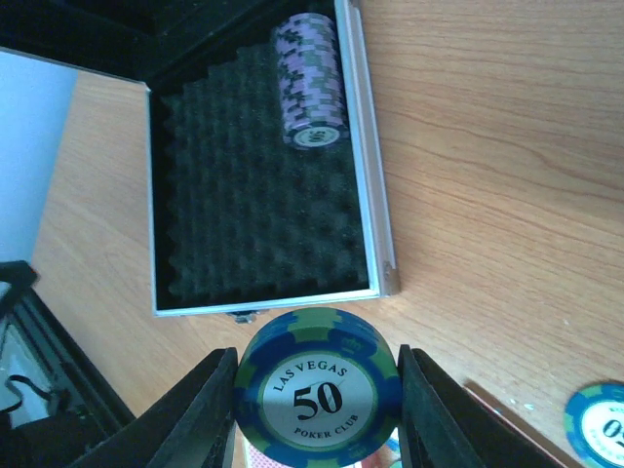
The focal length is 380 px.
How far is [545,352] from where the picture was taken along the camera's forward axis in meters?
0.181

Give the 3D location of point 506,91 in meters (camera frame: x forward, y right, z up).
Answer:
(0.199, 0.102, 0.075)

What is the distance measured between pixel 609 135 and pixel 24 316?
2.219ft

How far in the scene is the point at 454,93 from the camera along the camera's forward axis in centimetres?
21.4

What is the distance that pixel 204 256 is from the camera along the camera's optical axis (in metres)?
0.303

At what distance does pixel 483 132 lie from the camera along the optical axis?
204 mm

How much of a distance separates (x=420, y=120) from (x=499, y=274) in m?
0.098

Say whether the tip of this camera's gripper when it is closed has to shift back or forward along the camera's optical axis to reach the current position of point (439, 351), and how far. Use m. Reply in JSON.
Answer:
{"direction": "forward", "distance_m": 0.114}

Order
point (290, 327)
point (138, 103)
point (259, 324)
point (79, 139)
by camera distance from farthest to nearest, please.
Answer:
point (79, 139) > point (138, 103) > point (259, 324) > point (290, 327)

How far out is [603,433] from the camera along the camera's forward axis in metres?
0.164

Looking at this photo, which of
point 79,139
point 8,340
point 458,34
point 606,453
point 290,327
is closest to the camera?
point 290,327

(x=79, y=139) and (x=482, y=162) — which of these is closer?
(x=482, y=162)

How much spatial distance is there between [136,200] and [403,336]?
1.017 ft

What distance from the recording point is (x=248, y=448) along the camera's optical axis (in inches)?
10.06

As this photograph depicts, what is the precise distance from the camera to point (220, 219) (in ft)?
0.966

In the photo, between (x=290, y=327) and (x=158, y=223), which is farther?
(x=158, y=223)

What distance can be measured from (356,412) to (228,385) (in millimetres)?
30

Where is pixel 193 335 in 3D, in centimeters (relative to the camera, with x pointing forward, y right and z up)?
(32.9, -10.3, -8.9)

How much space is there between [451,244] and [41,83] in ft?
1.925

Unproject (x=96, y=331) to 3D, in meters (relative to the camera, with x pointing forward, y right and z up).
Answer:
(0.428, -0.245, -0.110)

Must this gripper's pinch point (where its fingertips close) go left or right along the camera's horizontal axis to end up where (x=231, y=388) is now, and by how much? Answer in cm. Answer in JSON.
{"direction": "left", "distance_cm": 2.0}

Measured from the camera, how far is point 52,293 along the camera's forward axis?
1.645ft

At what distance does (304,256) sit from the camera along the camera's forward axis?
24.7cm

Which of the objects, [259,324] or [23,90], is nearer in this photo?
[259,324]

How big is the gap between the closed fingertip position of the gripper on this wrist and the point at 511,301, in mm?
137

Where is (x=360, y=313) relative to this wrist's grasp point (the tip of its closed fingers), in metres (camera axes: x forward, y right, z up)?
(0.143, 0.029, -0.016)

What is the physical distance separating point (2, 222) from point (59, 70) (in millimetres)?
233
